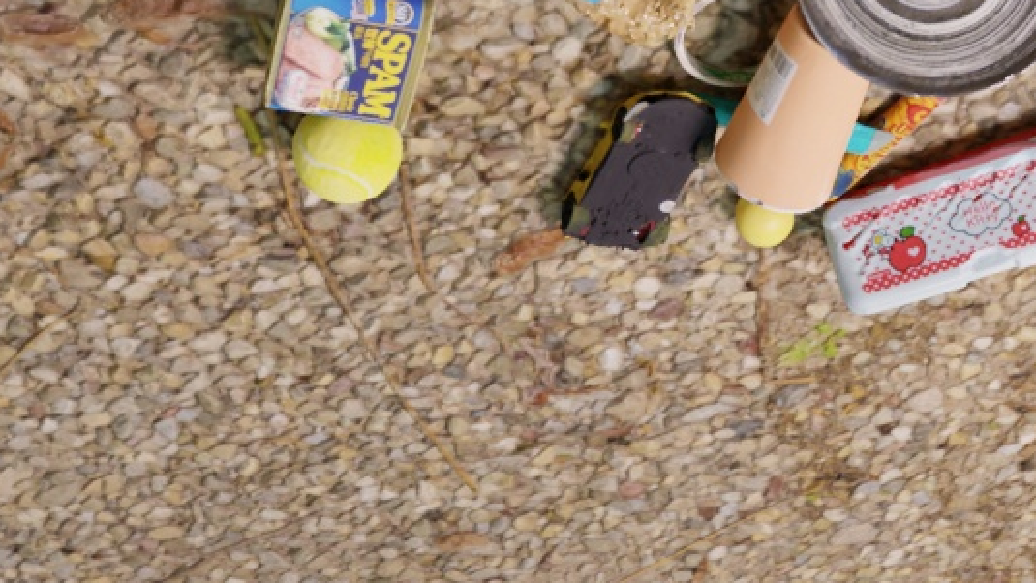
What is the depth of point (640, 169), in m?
1.135
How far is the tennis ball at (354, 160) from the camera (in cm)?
108.6
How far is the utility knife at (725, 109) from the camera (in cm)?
115.7
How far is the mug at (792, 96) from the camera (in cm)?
108.5
